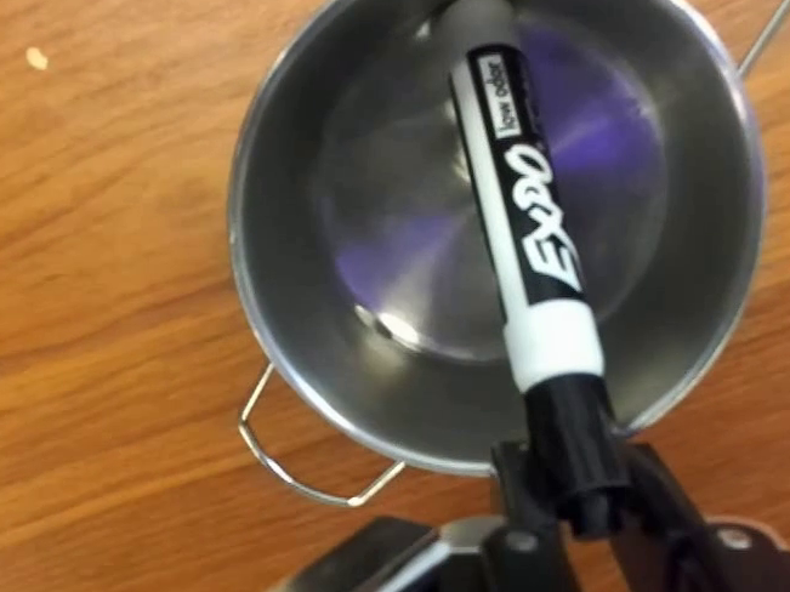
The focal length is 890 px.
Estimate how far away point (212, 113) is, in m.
0.229
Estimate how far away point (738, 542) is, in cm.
12.9
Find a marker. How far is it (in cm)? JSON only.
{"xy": [529, 208], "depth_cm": 16.9}
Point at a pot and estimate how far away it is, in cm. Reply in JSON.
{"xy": [710, 208], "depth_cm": 19.3}
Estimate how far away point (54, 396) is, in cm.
25.2
